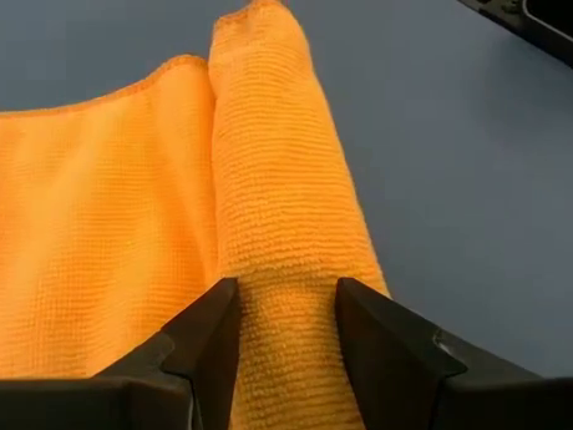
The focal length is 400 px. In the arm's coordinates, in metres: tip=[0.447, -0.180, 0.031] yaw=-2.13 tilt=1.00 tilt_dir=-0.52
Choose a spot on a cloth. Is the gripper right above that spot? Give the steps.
Cloth: at (50, 223)
Spot straight below the gripper: (286, 299)
Error right in the image ~ -0.079 m
Error up in the image ~ 0.033 m
Image right, in the arm's axes = (cos(yaw), sin(yaw)) = (cos(-2.13), sin(-2.13)) = (-0.531, -0.848)
Image up, in the arm's axes = (-sin(yaw), cos(yaw)) = (0.848, -0.531)
Move = error right * image right + error up * image up = -0.079 * (-0.531, -0.848) + 0.033 * (0.848, -0.531) = (0.070, 0.049) m
Target = tip + move = (0.447, -0.180) + (0.070, 0.049) = (0.517, -0.131) m
Distance to move = sqrt(0.070**2 + 0.049**2) = 0.085 m
Lined up (within 0.02 m)? 0.085 >= 0.02, so no
